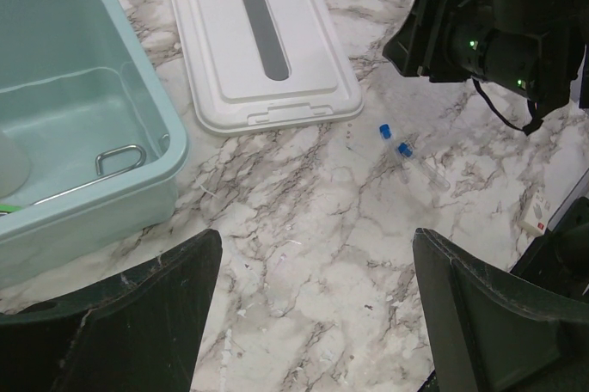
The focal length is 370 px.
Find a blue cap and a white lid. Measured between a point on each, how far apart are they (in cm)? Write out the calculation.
Blue cap: pixel (402, 149), depth ≈ 48.9 cm
White lid: pixel (286, 84), depth ≈ 47.4 cm
Gap in the image plane ≈ 17.0 cm
Depth gap = 48.9 - 47.4 = 1.5 cm
Total distance = sqrt(gap in the image plane^2 + depth gap^2) = sqrt(17.0^2 + 1.5^2) = 17.1 cm
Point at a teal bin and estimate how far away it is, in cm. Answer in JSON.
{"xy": [66, 88], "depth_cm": 38.3}
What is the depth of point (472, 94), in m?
0.573
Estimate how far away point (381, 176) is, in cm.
47.1
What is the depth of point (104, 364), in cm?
7.2
